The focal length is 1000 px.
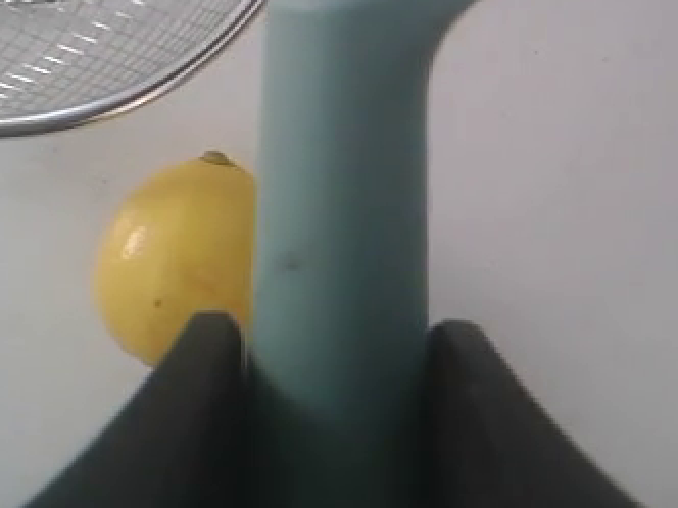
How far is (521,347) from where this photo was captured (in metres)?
0.350

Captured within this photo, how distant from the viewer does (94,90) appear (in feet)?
0.932

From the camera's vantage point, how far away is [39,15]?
331 mm

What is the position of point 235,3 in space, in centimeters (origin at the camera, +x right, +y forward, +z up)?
(-3.0, 28.5, 7.3)

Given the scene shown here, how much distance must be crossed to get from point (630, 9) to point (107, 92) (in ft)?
0.578

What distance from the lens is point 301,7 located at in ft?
0.338

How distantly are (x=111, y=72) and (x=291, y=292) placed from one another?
206 mm

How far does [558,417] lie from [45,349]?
0.176 meters

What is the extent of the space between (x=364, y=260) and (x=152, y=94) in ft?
0.612

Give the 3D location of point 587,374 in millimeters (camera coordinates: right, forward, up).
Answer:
(84, 351, -40)

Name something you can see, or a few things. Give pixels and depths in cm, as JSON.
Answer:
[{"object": "pale teal peeler", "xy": [340, 298], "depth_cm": 10.5}, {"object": "lemon", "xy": [176, 258], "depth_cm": 29.3}]

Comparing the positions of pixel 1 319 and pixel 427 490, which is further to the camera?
pixel 1 319

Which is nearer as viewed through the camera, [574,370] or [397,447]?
[397,447]

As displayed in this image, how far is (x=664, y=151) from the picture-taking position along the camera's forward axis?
341mm

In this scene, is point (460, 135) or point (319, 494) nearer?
point (319, 494)

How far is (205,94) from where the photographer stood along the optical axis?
0.339 m

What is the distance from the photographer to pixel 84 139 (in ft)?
1.118

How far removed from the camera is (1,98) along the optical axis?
295 millimetres
